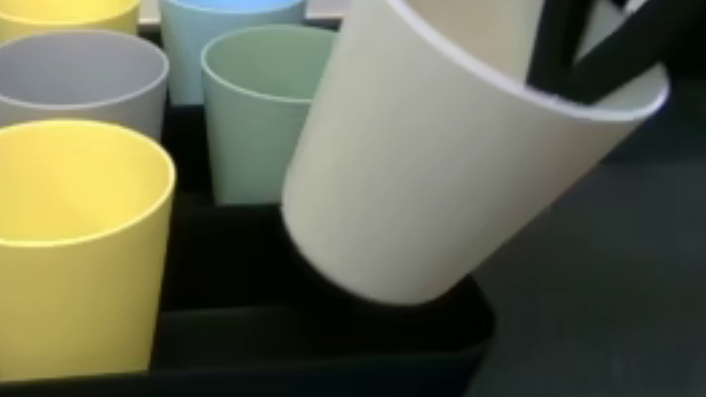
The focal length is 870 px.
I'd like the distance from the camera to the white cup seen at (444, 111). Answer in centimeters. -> 19.7
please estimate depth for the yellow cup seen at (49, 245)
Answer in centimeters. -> 22.4
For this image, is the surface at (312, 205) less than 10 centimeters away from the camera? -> Nope
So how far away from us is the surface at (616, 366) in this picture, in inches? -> 13.7
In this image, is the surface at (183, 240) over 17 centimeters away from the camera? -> Yep
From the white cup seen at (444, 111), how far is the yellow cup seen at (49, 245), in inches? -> 4.3
